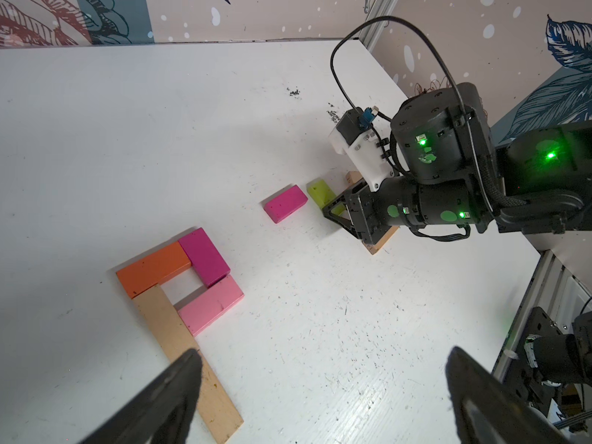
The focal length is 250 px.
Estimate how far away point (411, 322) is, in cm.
36.5
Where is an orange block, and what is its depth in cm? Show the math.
Pixel: (154, 269)
Opposite edges: (147, 255), (161, 284)
Apparent span = sqrt((161 - 147)^2 + (284 - 255)^2) = 32 px
Real span: about 3.3 cm
Depth = focal length * real span / apparent span = 250 * 3.3 / 32 = 25.8 cm
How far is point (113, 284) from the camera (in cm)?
25.0
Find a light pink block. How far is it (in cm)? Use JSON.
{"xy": [211, 305], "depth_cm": 26.1}
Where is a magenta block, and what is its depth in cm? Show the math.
Pixel: (204, 257)
Opposite edges: (189, 233), (219, 280)
Apparent span = sqrt((219 - 189)^2 + (280 - 233)^2) = 56 px
Real span: about 6.1 cm
Depth = focal length * real span / apparent span = 250 * 6.1 / 56 = 27.2 cm
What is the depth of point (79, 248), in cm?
25.2
